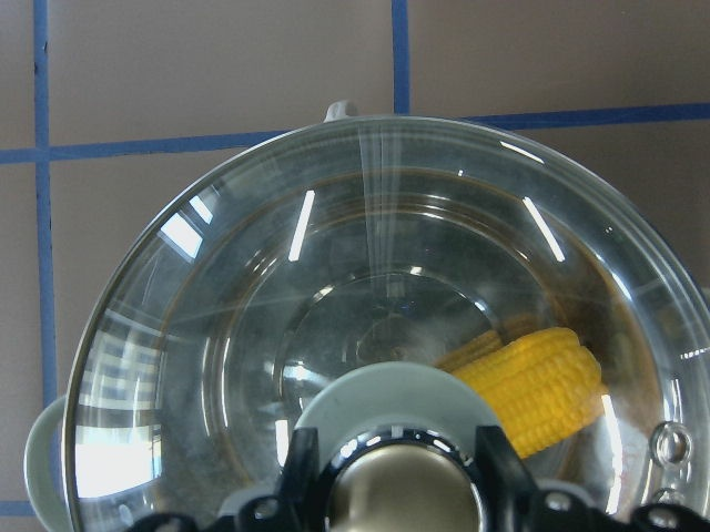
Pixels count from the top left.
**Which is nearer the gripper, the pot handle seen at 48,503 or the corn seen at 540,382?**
the corn

